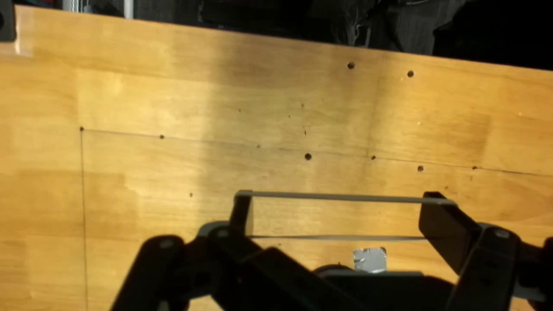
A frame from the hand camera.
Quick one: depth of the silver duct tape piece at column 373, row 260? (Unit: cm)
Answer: 46.8 centimetres
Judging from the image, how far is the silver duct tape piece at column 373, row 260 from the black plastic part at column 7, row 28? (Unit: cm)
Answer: 56.5 centimetres
